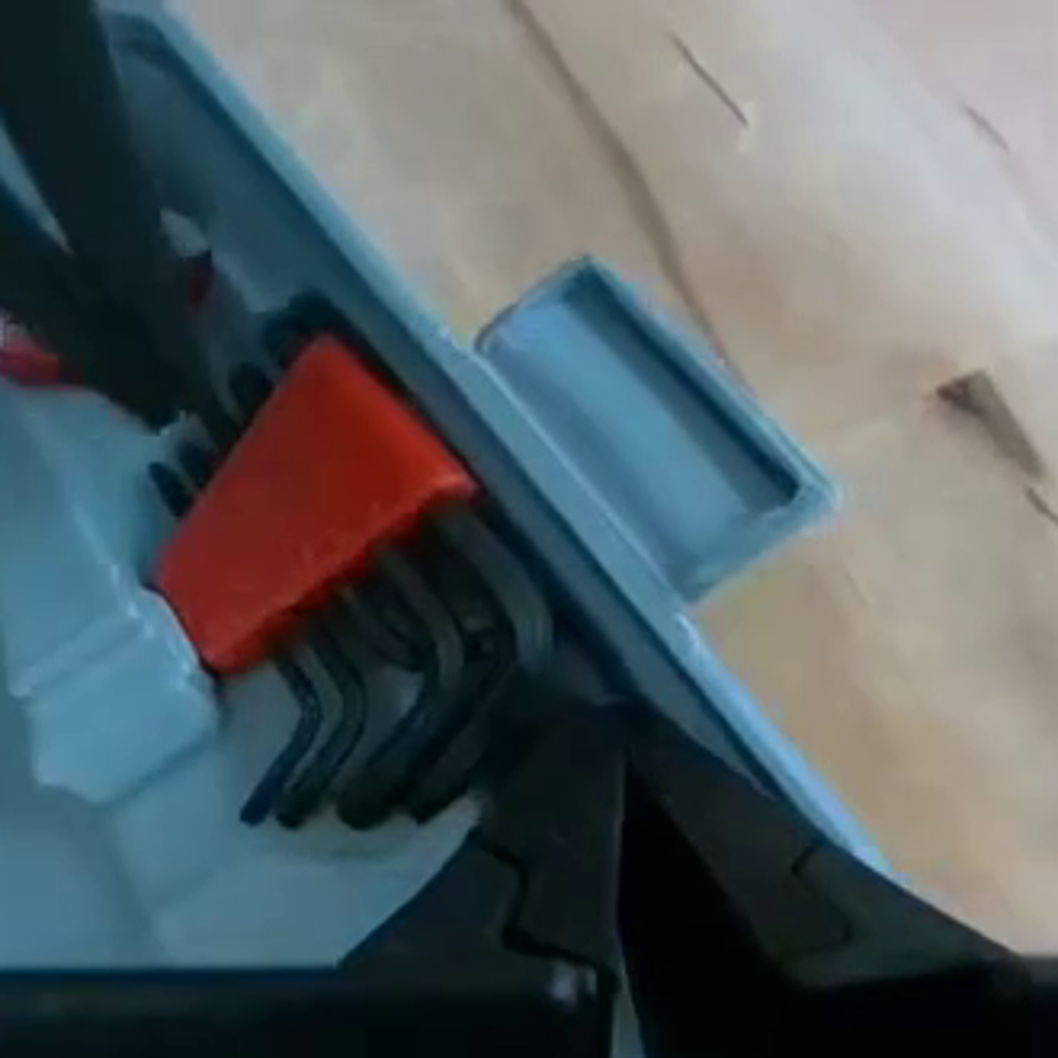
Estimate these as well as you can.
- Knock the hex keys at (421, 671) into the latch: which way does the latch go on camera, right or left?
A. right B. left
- A
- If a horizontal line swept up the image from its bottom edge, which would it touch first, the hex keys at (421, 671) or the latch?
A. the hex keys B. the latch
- A
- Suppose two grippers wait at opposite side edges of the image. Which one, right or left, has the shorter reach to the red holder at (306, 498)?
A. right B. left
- B
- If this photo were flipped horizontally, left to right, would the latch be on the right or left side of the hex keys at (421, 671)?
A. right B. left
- B
